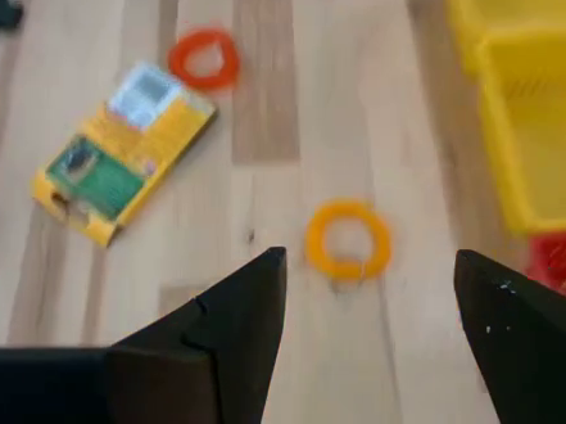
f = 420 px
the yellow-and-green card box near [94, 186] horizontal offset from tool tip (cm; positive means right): -16.1
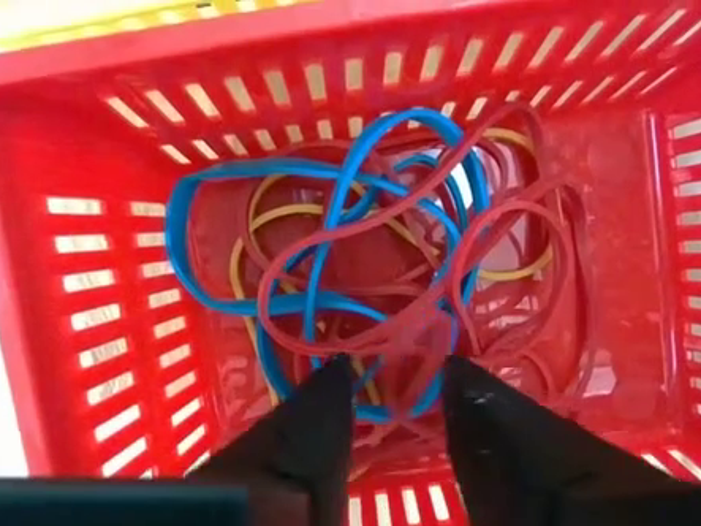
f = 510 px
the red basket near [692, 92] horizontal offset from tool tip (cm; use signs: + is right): 6.7
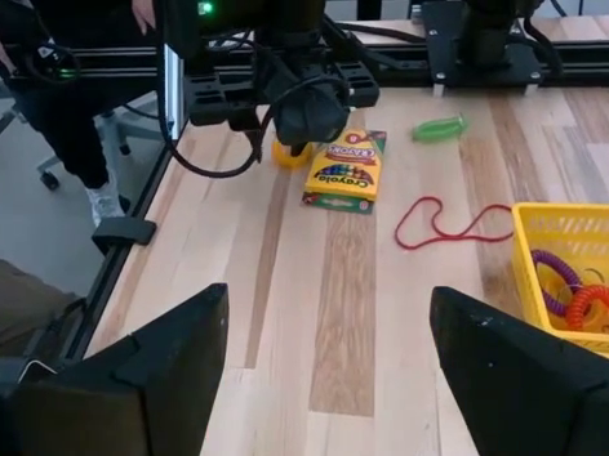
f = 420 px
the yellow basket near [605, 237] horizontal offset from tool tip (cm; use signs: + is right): 24.0
